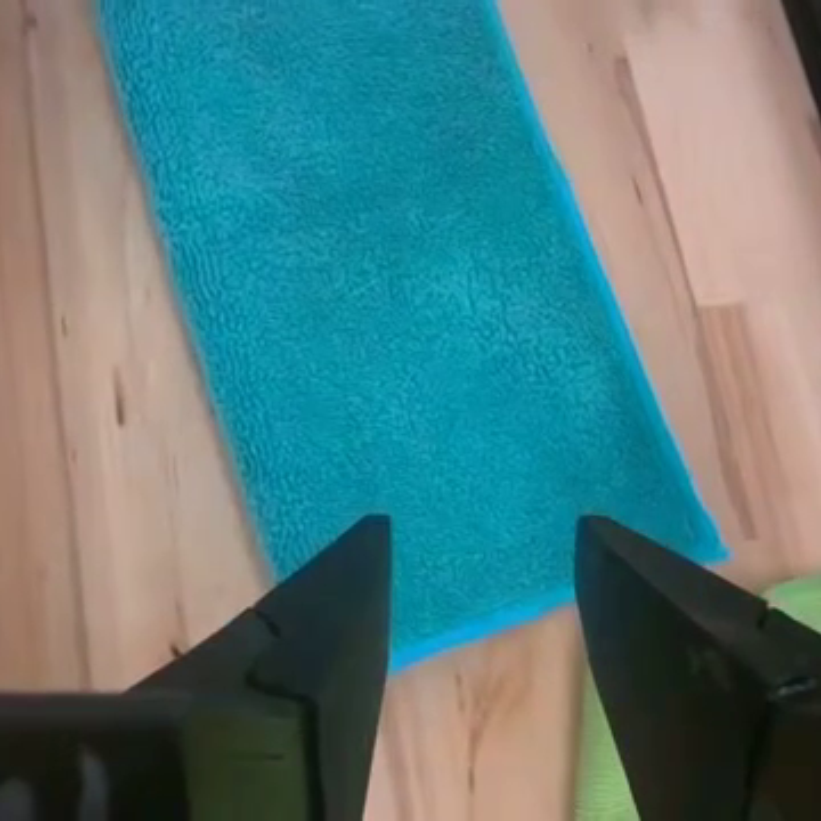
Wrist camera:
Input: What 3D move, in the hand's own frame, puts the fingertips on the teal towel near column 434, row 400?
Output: 0.004m left, 0.026m down, 0.137m forward
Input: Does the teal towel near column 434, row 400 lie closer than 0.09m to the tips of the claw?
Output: Nope
